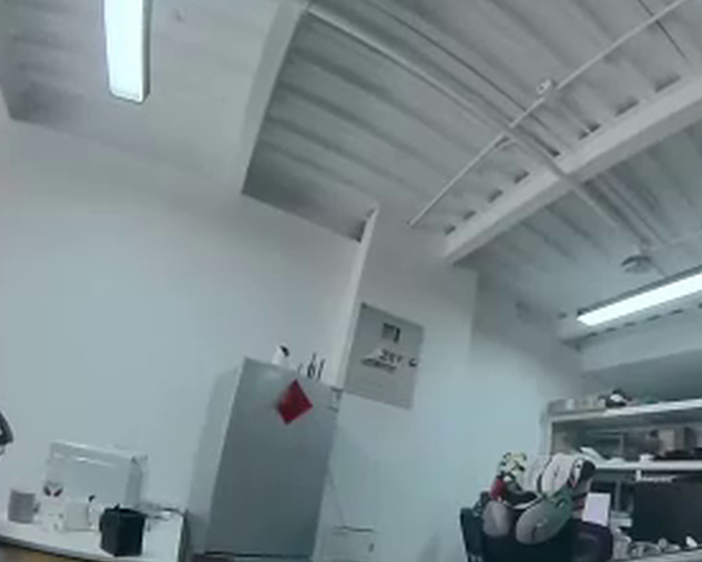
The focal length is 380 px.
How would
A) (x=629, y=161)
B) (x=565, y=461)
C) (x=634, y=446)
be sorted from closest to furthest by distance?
(x=565, y=461), (x=629, y=161), (x=634, y=446)

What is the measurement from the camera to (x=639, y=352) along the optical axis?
294.5 centimetres

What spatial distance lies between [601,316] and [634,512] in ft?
4.721

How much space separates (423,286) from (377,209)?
645 millimetres

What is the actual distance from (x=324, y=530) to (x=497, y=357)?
79.24 inches

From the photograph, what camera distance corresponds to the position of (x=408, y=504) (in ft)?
6.946

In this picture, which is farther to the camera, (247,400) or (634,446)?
(634,446)

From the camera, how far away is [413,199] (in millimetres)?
2794

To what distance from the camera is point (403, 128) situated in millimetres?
2294

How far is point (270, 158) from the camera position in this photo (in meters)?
2.744

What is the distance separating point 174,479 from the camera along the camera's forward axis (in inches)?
75.06

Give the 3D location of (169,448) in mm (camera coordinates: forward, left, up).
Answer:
(1967, 1040, -843)

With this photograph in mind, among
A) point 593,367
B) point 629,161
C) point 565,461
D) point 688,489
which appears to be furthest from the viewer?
point 593,367

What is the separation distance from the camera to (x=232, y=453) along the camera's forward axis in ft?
5.033

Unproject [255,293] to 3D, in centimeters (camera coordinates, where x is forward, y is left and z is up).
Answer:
(251.4, 59.6, -6.7)

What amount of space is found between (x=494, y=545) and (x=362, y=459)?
117.1 centimetres

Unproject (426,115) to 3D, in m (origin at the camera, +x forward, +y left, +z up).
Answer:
(2.179, -0.377, 0.934)

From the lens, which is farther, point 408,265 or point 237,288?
point 408,265

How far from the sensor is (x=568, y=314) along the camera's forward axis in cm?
343.1

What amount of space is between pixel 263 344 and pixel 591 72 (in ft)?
7.495

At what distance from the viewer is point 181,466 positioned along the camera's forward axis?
1948 millimetres

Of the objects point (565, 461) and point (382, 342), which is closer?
point (565, 461)

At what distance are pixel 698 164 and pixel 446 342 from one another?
6.482 feet
